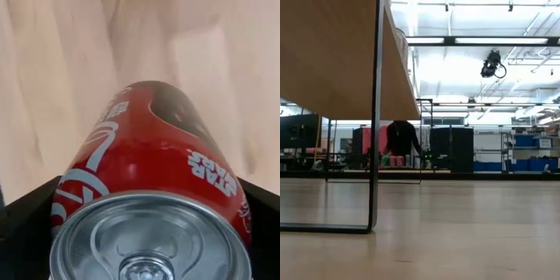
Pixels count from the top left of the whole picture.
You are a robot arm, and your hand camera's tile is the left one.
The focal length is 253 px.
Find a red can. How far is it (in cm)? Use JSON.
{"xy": [150, 187], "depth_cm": 6.3}
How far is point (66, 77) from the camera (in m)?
0.23
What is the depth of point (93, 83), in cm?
22.5
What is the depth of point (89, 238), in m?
0.07
